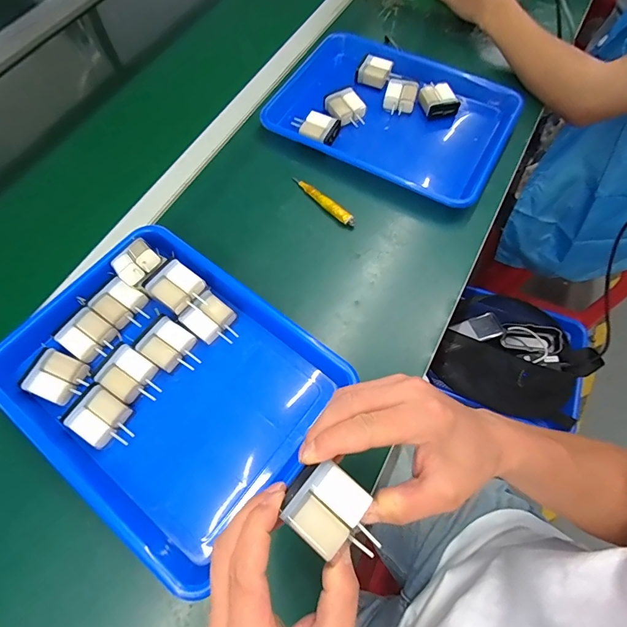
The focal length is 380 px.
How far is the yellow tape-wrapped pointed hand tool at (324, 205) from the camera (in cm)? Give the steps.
Edge pixels: (293, 179), (353, 226)
True span across the line of sight: about 10.5 cm
Span in pixels = sqrt((353 - 293)^2 + (226 - 179)^2) = 76 px
Distance = focal length * true span / span in pixels = 380 * 10.5 / 76 = 52.5 cm
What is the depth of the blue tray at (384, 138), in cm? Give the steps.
Edge pixels: (294, 72), (499, 158)
True span across the line of sight: about 33.6 cm
Span in pixels = sqrt((499 - 294)^2 + (158 - 72)^2) = 222 px
Distance = focal length * true span / span in pixels = 380 * 33.6 / 222 = 57.5 cm
